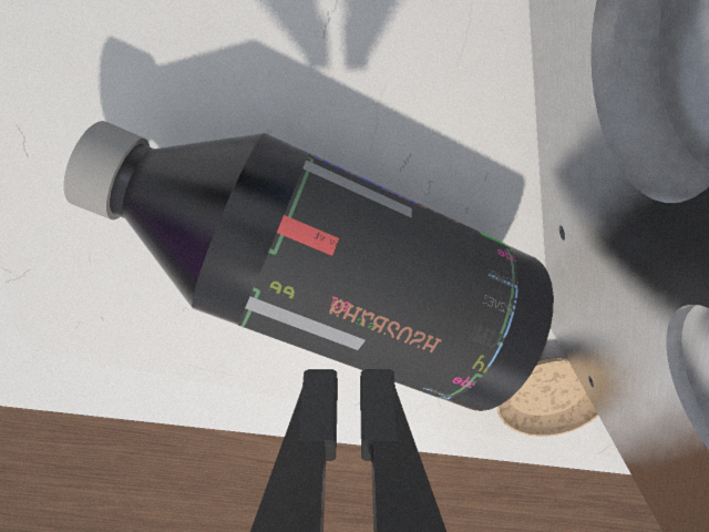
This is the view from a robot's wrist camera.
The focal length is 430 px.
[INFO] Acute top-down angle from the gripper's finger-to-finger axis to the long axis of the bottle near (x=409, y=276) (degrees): 25
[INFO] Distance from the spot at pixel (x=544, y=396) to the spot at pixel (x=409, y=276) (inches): 6
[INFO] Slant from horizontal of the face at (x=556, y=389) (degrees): 0
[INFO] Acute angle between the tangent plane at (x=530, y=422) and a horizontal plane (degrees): 46
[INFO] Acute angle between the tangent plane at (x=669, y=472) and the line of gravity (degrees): 0
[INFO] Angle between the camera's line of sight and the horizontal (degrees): 58
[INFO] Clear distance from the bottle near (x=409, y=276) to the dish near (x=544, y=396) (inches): 2
